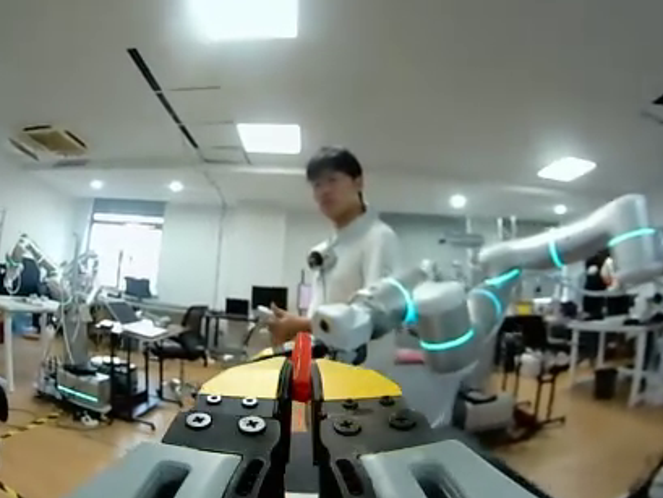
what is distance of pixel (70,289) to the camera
2.33 m
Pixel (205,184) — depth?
4.34 m
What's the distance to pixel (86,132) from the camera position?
2.87 m
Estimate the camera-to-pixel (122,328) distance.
2.07 m
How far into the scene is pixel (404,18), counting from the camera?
1.66 m
